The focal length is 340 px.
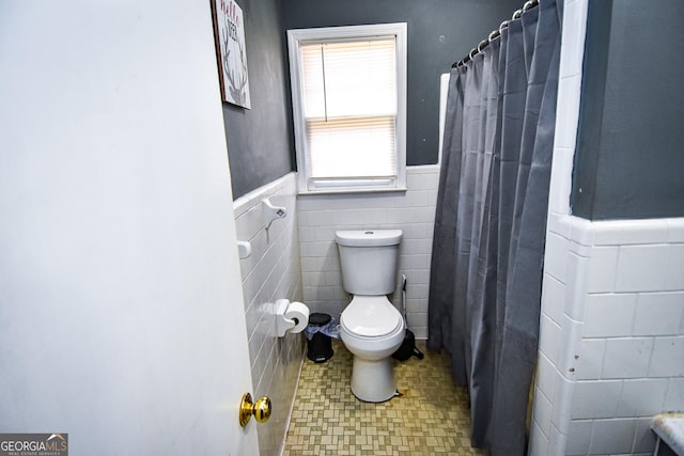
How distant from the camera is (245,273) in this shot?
44.4 inches

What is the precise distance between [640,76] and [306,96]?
1779mm

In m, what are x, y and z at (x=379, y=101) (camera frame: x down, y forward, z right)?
(-0.81, 2.19, 0.24)

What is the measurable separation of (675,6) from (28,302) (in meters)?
1.23

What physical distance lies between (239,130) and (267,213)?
13.7 inches

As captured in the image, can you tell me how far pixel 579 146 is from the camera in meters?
0.85

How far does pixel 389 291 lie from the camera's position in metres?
2.23

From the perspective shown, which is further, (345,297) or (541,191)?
(345,297)

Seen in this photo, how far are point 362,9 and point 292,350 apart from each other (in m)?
2.07

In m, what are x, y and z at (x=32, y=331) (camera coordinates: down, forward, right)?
(0.09, 0.28, -0.26)

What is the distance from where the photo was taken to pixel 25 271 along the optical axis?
0.28 meters

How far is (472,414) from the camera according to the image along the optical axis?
1.50m

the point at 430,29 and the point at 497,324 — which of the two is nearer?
the point at 497,324

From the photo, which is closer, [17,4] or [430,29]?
[17,4]

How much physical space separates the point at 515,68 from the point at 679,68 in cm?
45

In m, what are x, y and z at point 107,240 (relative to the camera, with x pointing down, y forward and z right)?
(0.01, 0.35, -0.25)

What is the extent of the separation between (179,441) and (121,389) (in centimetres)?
16

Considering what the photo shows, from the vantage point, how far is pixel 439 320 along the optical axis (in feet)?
7.35

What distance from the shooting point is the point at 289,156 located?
2170mm

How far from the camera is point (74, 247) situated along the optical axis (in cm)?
32

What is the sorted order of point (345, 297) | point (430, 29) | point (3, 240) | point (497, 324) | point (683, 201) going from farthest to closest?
1. point (345, 297)
2. point (430, 29)
3. point (497, 324)
4. point (683, 201)
5. point (3, 240)

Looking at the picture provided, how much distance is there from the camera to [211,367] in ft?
1.88

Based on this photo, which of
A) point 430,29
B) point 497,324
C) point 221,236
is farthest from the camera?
point 430,29
